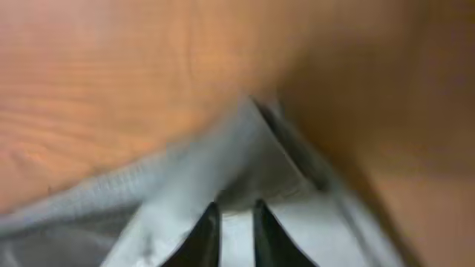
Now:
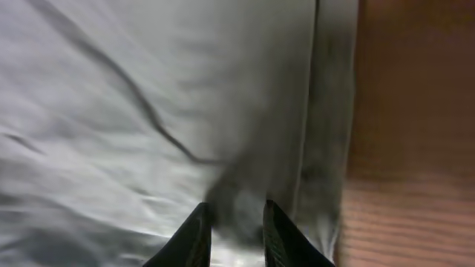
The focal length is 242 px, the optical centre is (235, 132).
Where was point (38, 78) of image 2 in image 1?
out of view
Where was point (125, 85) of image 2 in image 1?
out of view
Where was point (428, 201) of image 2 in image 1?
out of view
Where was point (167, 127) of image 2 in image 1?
out of view
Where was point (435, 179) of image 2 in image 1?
out of view
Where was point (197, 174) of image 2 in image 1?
out of view
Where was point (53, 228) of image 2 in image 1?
out of view
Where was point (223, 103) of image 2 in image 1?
out of view
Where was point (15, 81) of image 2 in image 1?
out of view
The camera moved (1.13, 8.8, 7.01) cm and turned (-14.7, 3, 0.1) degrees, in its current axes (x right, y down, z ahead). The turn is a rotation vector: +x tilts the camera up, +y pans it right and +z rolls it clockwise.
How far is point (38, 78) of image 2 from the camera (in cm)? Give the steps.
In image 1: out of view, so can't triangulate
Depth by eye: about 11.9 cm
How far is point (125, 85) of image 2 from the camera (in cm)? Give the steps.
In image 1: out of view, so can't triangulate
Depth by eye: about 11.2 cm
